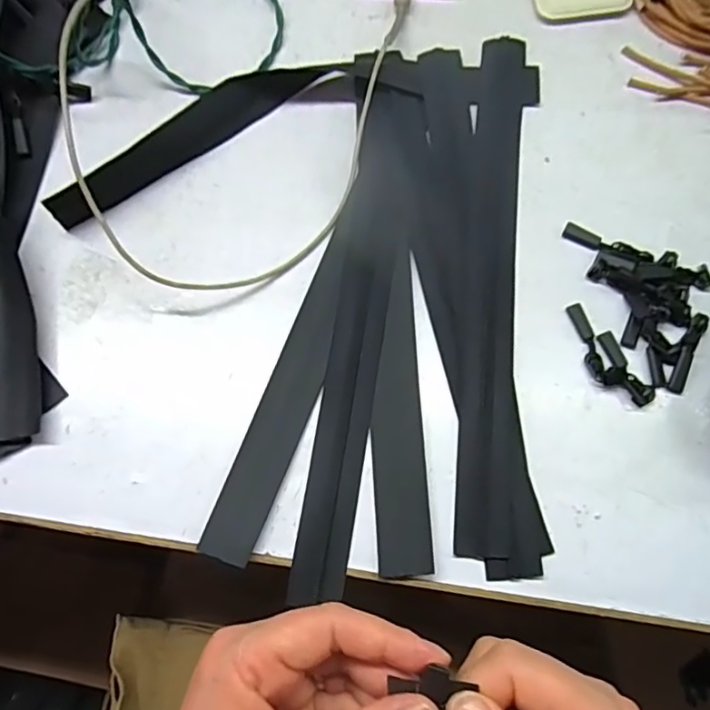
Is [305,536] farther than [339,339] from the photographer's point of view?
No

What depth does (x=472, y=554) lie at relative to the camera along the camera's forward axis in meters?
0.323

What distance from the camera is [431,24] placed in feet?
1.480

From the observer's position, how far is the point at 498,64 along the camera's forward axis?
0.437m

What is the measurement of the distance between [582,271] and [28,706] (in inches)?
30.68

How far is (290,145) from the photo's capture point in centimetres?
42.2

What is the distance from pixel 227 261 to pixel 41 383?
13.5 cm

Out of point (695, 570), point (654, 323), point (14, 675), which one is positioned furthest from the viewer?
point (14, 675)

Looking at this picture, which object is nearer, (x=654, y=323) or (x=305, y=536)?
(x=305, y=536)

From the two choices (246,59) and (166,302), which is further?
(246,59)

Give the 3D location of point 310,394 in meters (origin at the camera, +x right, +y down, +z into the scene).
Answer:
(-0.026, 0.026, 0.357)

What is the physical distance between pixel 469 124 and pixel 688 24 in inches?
6.55

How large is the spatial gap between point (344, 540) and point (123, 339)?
0.186 metres

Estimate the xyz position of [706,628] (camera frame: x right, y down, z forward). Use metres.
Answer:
(0.193, 0.151, 0.309)

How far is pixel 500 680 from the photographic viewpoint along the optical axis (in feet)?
0.667

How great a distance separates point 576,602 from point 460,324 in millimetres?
174

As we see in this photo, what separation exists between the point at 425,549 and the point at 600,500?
0.347ft

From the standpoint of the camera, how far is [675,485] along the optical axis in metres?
0.336

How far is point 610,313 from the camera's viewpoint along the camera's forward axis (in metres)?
0.369

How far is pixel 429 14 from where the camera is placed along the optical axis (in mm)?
454

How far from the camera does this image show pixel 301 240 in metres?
0.395

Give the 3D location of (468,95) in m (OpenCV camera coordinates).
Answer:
(0.078, -0.174, 0.429)

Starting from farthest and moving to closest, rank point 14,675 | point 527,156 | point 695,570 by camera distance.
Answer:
point 14,675, point 527,156, point 695,570
